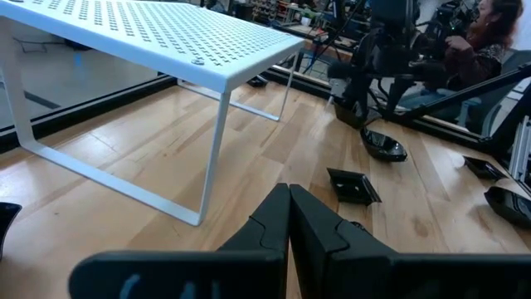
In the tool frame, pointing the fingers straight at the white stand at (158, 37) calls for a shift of 10.4 centimetres left and 6.9 centimetres up.
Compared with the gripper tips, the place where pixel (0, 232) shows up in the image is lower.
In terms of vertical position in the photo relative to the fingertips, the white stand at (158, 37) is further up.
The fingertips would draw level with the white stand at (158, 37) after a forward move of 15.1 centimetres.
